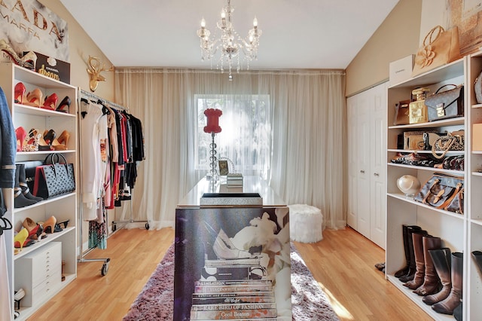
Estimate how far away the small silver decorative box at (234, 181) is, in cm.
187.8
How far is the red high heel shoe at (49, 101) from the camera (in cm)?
233.6
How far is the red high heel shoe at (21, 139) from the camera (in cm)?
201.6
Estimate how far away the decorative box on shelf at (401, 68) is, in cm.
241.4
